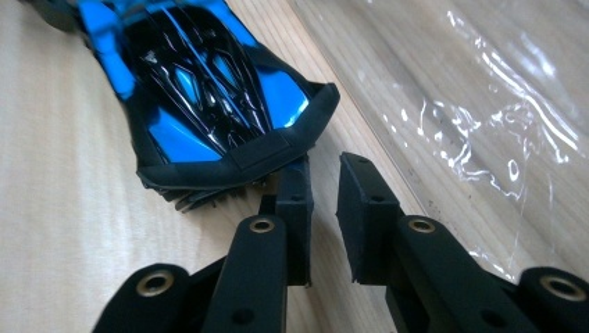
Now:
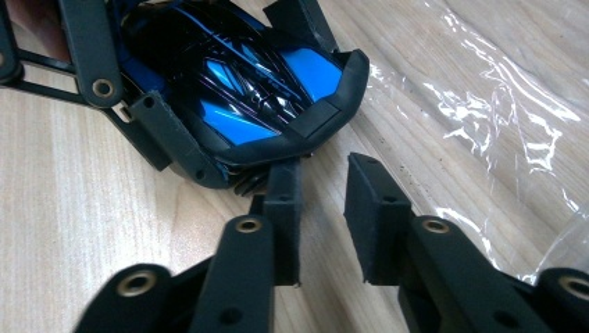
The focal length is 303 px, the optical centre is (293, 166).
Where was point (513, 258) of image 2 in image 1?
hidden
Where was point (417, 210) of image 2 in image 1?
hidden
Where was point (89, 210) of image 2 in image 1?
[113, 228]
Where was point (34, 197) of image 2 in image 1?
[57, 211]
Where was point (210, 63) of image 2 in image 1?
moved
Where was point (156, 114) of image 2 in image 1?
moved
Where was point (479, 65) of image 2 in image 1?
[510, 98]
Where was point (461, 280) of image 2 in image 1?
on the gripper
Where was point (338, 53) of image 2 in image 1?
moved
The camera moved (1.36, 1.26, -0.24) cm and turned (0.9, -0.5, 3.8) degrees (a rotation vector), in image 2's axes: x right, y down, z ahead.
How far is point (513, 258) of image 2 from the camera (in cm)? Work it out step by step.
Match in image 1: hidden, so can't triangulate
Estimated depth ≈ 10.8 cm
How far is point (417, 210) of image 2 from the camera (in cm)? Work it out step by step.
Match in image 1: hidden, so can't triangulate
Estimated depth ≈ 11.7 cm
